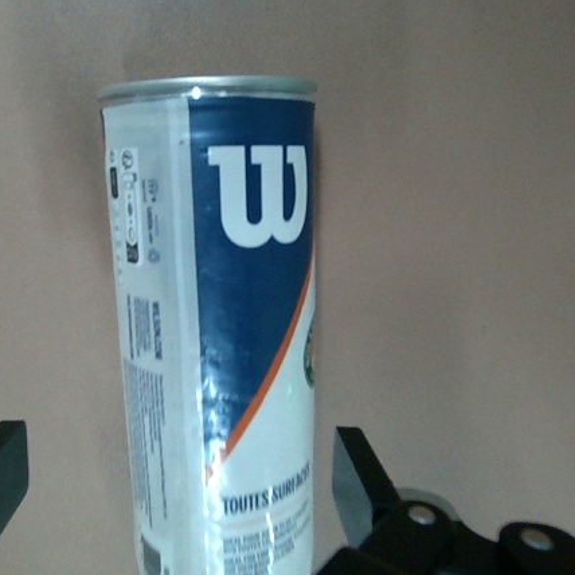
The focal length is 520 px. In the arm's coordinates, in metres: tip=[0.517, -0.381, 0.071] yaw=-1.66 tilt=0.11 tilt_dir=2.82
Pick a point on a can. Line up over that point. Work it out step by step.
Can: at (218, 319)
Where the gripper would land: (183, 440)
Gap right in the picture ≈ 0.012 m
Gap up in the picture ≈ 0.042 m
Picture right, in the arm's axes = (cos(yaw), sin(yaw)) = (cos(-1.66), sin(-1.66)) = (-0.089, -0.996)
Picture up, in the arm's axes = (-sin(yaw), cos(yaw)) = (0.996, -0.089)
Move = gap right × picture right + gap up × picture up = 0.012 × (-0.089, -0.996) + 0.042 × (0.996, -0.089) = (0.041, -0.016) m
Target = tip + move = (0.517, -0.381) + (0.041, -0.016) = (0.558, -0.397) m
Distance to move = √(0.041² + (-0.016)²) = 0.044 m
Lined up before the move (within 0.02 m)? 0.044 ≥ 0.02, so no
